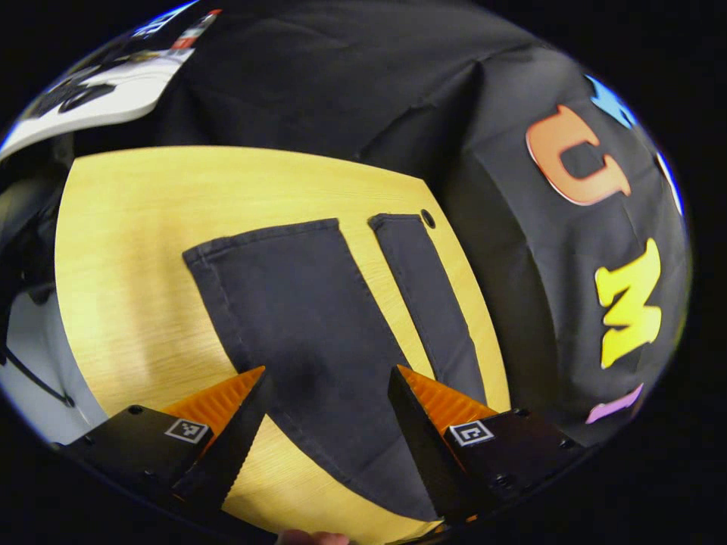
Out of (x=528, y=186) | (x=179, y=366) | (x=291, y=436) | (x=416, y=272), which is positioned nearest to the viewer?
(x=179, y=366)

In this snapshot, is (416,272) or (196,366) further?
(416,272)

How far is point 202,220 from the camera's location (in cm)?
16.4

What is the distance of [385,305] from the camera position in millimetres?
282

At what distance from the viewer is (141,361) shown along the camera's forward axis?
96 mm

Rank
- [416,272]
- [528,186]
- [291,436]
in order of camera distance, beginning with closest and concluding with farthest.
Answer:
[291,436] → [416,272] → [528,186]

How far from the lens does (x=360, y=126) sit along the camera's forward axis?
0.58 metres

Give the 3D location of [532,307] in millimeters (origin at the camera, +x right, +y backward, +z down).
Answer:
(446, -516, 99)

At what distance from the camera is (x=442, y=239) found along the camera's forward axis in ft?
1.71

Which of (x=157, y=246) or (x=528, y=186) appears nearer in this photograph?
(x=157, y=246)

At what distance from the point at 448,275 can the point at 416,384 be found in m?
0.38

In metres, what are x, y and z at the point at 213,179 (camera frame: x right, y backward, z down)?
(-0.140, -0.184, -0.103)

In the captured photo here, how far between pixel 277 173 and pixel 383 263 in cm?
18.3

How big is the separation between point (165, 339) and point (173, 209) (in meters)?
0.12

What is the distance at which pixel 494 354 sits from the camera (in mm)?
528

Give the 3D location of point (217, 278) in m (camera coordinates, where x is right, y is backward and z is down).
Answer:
(-0.108, -0.157, 0.004)

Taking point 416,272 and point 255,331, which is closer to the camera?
point 255,331

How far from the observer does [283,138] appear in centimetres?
58.0

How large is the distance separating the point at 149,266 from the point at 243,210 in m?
0.10

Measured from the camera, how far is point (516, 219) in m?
0.50

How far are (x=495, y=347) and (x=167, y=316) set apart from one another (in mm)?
673

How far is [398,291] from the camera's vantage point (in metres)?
0.31

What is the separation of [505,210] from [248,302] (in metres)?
0.60
